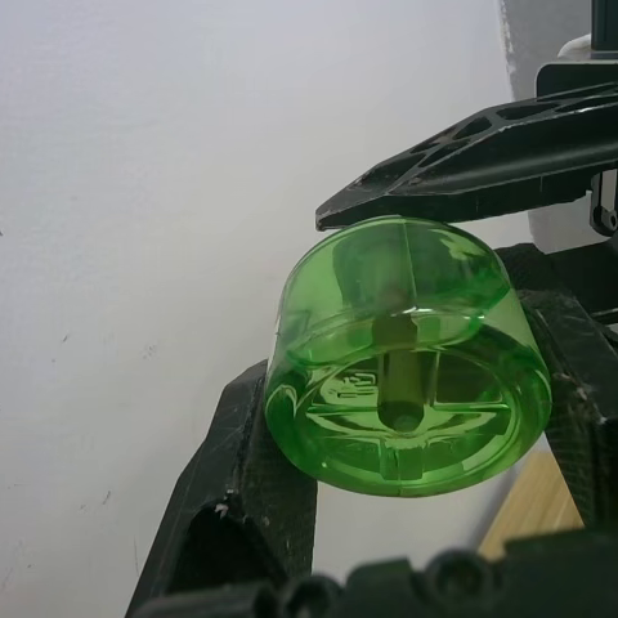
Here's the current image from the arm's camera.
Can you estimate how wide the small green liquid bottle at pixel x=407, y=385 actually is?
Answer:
I'd estimate 40 millimeters.
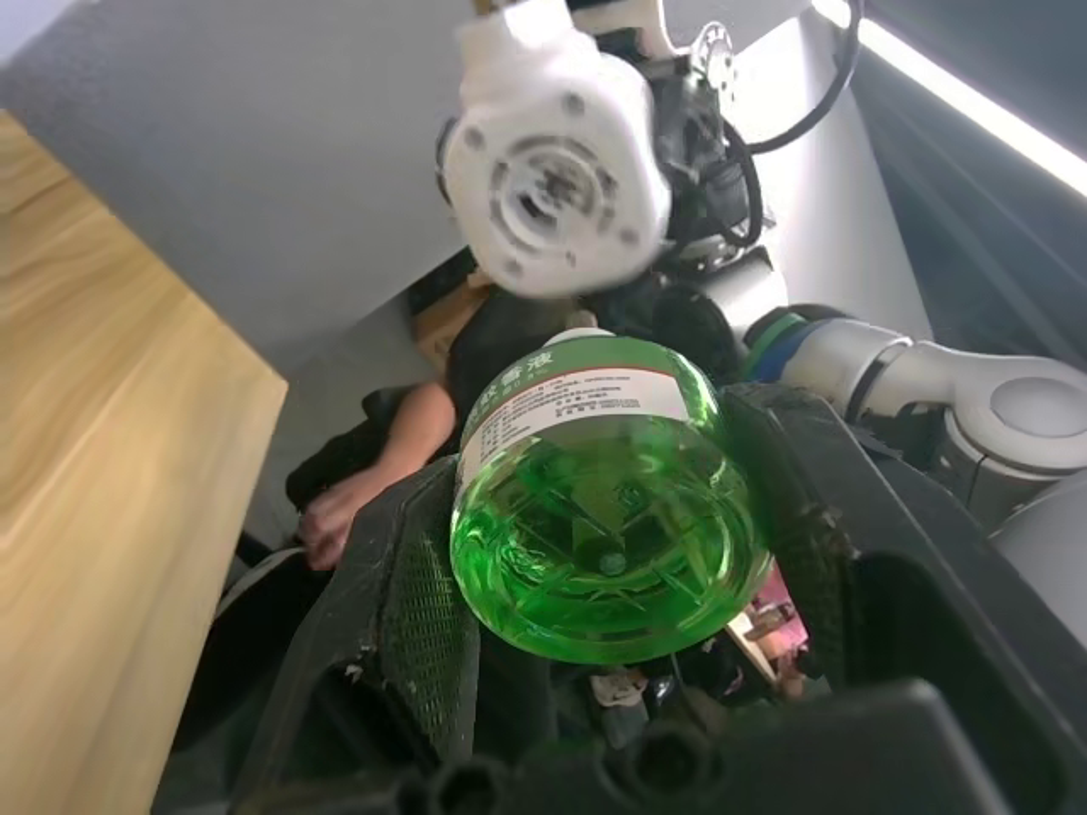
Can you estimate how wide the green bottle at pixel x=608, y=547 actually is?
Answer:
I'd estimate 37 millimeters.
